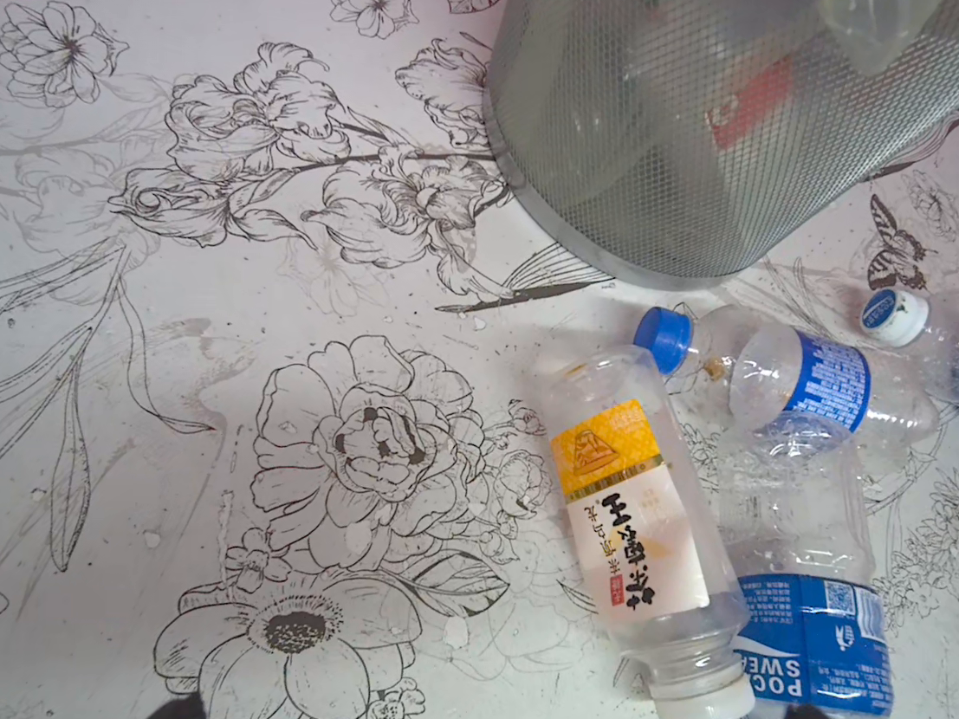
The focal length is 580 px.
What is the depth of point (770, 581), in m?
0.26
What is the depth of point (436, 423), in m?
0.29
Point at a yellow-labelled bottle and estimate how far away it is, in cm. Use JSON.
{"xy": [657, 570], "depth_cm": 24.4}
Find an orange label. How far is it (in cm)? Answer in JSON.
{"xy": [605, 450], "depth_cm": 25.8}
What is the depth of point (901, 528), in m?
0.35
